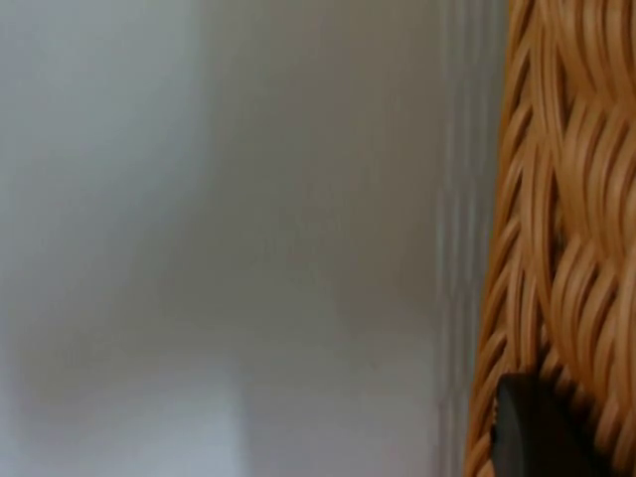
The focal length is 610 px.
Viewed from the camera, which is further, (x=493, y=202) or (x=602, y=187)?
(x=493, y=202)

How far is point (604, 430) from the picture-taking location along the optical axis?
9.1 centimetres

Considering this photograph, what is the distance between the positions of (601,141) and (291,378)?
7.6 centimetres

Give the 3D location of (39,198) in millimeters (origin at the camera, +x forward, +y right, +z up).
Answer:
(99, -46, 8)

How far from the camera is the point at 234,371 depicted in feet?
0.406

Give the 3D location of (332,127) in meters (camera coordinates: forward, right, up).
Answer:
(0.126, 0.002, 0.025)

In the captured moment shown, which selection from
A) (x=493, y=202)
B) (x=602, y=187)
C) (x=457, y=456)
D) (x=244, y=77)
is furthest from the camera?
(x=457, y=456)

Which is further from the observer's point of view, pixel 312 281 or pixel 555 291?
pixel 312 281

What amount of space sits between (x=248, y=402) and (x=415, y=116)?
71 mm

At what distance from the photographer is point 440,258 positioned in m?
0.146

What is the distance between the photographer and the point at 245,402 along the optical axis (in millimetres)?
126

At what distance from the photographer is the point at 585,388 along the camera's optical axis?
0.098 m

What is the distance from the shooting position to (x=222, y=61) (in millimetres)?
111

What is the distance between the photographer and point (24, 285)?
0.328 ft

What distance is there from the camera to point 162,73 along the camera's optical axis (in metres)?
0.106

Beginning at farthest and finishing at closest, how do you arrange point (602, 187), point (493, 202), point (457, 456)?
1. point (457, 456)
2. point (493, 202)
3. point (602, 187)

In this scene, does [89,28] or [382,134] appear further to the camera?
[382,134]

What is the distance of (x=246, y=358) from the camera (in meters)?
0.125

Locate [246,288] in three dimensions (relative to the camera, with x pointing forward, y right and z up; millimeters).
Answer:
(122, -15, -8)

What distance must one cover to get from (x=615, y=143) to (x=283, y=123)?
0.059 metres

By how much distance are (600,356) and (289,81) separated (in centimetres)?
7.3

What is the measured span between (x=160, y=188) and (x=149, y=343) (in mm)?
29
